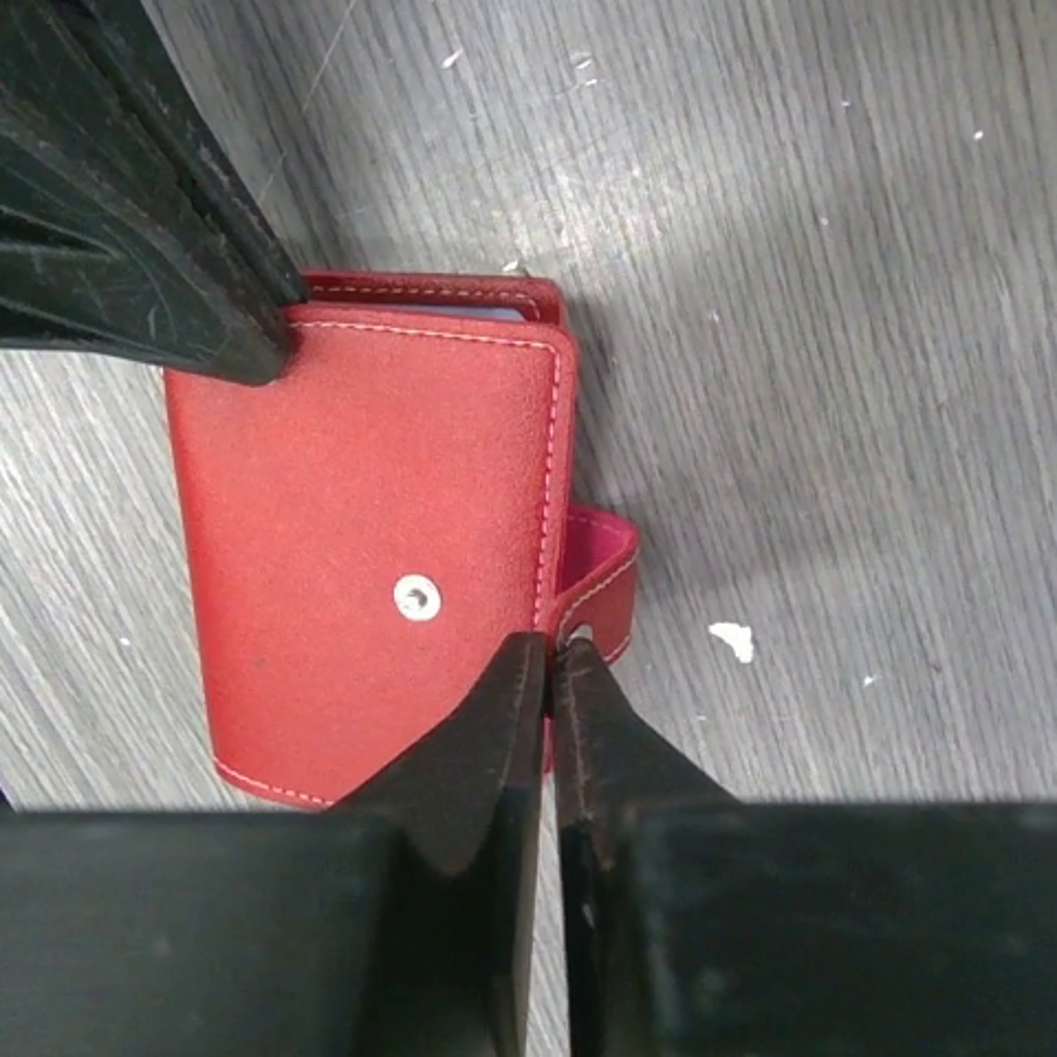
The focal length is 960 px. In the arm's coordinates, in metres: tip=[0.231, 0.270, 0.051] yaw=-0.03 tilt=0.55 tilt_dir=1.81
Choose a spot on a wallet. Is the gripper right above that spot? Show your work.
Wallet: at (390, 538)
Spot straight below the gripper: (564, 602)
Offset right in the picture ≈ -0.031 m
Offset up in the picture ≈ 0.011 m
Picture right, in the arm's axes = (cos(yaw), sin(yaw)) = (cos(-0.03), sin(-0.03)) = (1.000, -0.030)
Picture up, in the arm's axes = (-sin(yaw), cos(yaw)) = (0.030, 1.000)
Move = offset right * picture right + offset up * picture up = -0.031 * (1.000, -0.030) + 0.011 * (0.030, 1.000) = (-0.031, 0.012) m
New position = tip + move = (0.231, 0.270) + (-0.031, 0.012) = (0.200, 0.282) m
Distance to move = sqrt((-0.031)^2 + 0.012^2) = 0.033 m
Lined up (within 0.02 m)? 0.033 >= 0.02, so no
